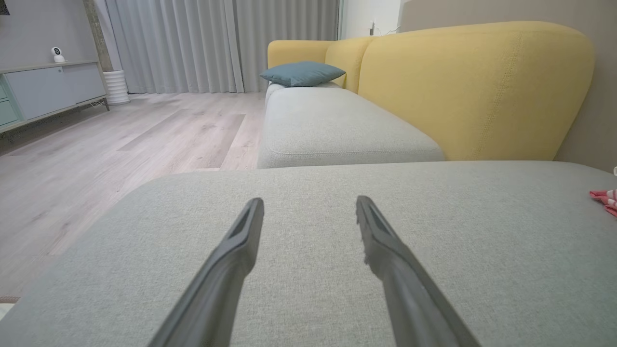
- deeper of the spot at column 375, row 219 and the spot at column 354, row 15: the spot at column 354, row 15
- the spot at column 562, row 193 range from camera: 0.38m
- more remote of the spot at column 64, row 38 and the blue pillow: the spot at column 64, row 38
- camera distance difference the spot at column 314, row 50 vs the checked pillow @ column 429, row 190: not in this picture
